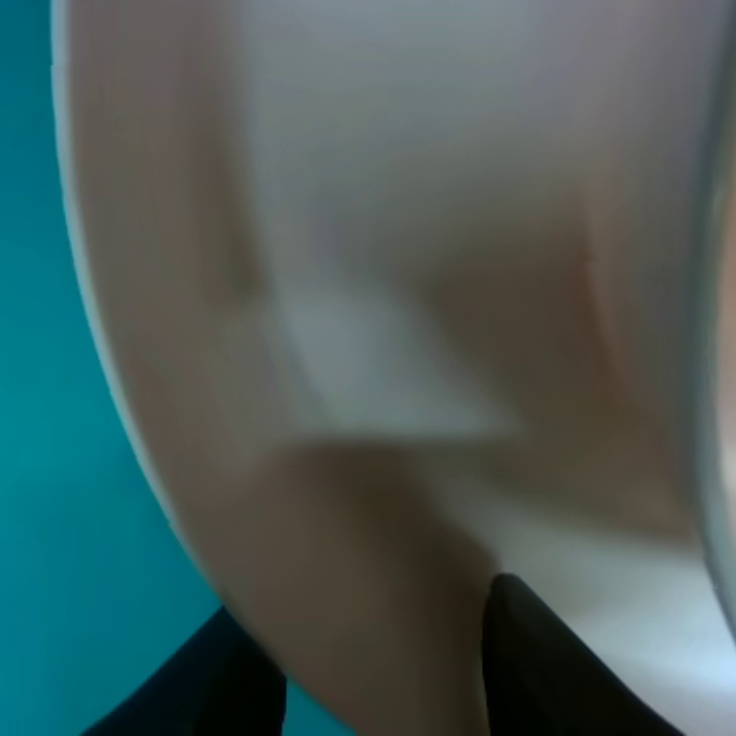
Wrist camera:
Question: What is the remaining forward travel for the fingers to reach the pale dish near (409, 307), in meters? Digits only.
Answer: 0.012

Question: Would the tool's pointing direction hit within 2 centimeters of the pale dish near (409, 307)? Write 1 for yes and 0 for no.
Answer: 0

